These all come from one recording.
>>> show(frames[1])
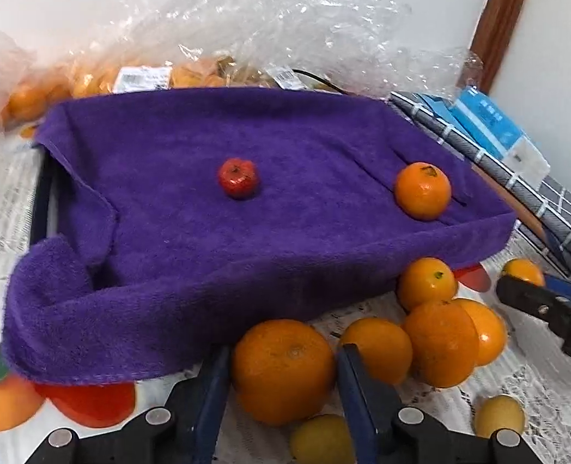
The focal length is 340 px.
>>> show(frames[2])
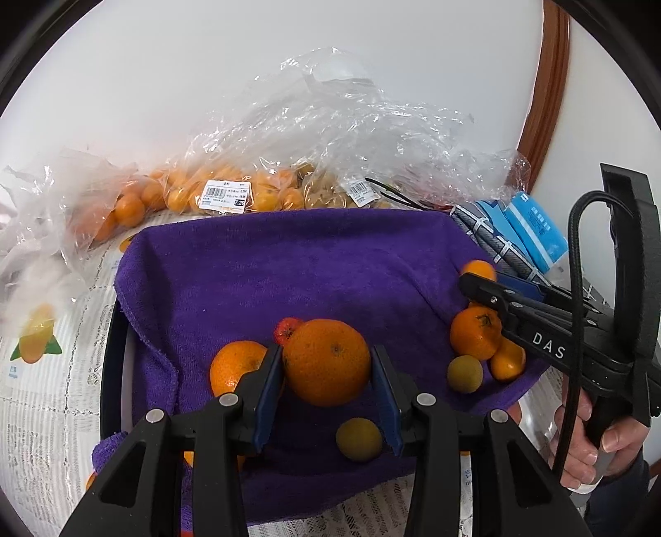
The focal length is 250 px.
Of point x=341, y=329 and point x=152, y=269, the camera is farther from point x=152, y=269.
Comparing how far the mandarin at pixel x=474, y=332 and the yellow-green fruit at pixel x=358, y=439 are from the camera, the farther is the mandarin.
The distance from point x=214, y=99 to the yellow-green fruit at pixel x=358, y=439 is 38.7 centimeters.
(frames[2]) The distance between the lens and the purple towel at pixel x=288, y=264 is 21.8 centimeters.
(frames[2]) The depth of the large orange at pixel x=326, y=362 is 10.0 centimeters.
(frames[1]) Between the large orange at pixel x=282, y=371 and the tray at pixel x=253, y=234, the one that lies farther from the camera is the tray.
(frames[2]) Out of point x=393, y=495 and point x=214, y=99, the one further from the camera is point x=214, y=99.
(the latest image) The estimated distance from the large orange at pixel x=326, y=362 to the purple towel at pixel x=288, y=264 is 13.2 centimeters.
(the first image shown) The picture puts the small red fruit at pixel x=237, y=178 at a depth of 19.6 centimeters.
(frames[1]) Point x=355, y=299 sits 15.9 centimeters from the camera.
